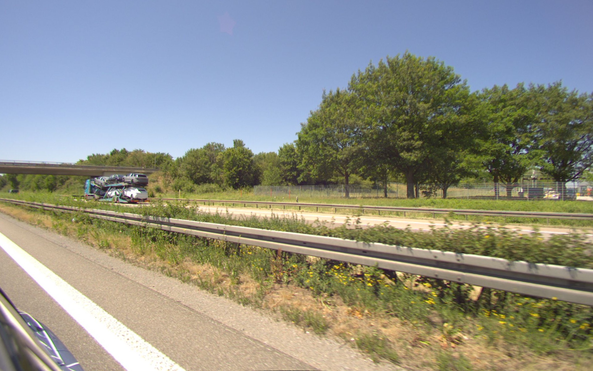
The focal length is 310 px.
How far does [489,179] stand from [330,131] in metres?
30.1

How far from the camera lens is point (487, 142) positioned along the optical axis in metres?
36.4

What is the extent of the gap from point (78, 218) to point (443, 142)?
40700mm

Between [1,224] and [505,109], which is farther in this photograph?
[505,109]

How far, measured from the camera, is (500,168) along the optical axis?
40.6 meters

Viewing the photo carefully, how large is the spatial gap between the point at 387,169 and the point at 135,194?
38.0 metres

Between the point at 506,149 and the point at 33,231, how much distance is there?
4441 centimetres

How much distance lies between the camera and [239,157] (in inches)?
3054

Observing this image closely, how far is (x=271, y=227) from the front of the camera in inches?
526

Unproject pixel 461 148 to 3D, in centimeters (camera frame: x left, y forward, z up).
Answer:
(-1893, 3441, 390)

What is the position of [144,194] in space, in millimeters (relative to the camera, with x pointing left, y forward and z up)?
(18527, 38599, -1182)

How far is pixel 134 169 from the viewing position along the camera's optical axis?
75.8 metres

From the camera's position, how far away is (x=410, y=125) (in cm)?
3349

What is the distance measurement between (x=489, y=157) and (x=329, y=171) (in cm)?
2159

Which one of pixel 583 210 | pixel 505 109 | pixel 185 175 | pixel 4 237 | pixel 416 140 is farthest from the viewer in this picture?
pixel 185 175

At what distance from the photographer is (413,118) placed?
32982 millimetres

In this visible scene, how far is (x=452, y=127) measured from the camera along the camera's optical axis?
35688 millimetres

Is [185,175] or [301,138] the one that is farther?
[185,175]

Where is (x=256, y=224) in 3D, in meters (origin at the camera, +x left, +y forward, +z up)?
(1.69, 14.82, -1.87)

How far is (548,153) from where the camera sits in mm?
38216

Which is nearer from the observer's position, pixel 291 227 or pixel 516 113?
pixel 291 227

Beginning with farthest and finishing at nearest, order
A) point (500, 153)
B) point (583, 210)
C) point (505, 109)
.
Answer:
point (505, 109) > point (500, 153) > point (583, 210)

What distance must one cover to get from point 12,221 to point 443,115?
38.1 meters
